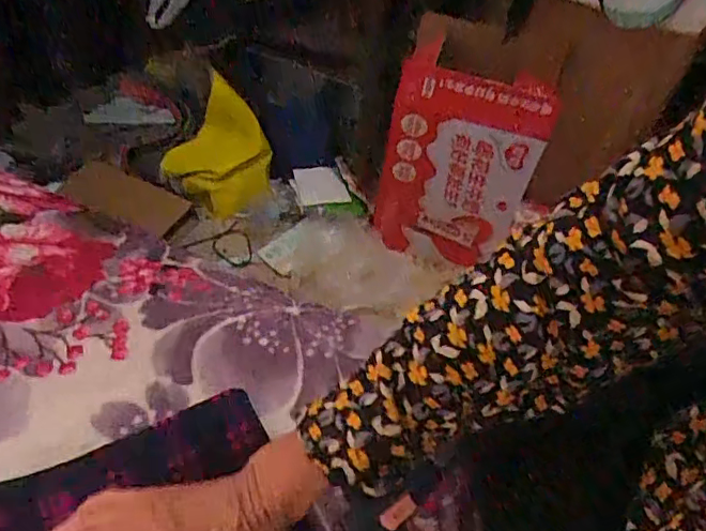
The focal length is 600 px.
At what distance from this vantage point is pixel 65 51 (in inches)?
37.05

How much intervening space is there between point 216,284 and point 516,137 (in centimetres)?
51.0

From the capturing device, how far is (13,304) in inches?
20.03

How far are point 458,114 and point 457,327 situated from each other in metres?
0.581

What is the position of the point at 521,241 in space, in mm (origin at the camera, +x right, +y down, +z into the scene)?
(95, -14, 338)

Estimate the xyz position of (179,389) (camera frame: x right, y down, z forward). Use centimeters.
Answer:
(-14.2, 10.1, 48.9)

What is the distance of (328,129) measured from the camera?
116.7 cm

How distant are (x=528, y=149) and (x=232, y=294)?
0.529 m

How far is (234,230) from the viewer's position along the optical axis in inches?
42.51

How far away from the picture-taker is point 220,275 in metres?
0.580

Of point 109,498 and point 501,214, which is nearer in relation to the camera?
point 109,498

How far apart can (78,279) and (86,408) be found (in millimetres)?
125

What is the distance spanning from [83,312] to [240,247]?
0.557 metres

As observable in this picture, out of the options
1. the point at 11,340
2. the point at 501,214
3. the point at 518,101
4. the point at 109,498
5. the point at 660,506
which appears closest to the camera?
the point at 660,506

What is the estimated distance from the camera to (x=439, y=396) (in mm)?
349

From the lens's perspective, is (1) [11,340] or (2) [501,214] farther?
(2) [501,214]

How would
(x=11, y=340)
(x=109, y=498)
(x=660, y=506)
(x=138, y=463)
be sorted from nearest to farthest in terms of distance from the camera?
(x=660, y=506)
(x=109, y=498)
(x=138, y=463)
(x=11, y=340)

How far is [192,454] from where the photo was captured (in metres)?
0.442

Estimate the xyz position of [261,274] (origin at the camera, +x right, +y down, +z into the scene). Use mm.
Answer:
(-164, 16, 1073)

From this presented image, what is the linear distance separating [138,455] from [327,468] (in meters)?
0.163

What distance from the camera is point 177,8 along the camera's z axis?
32.52 inches

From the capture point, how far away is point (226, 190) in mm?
1140

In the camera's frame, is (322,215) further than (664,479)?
Yes
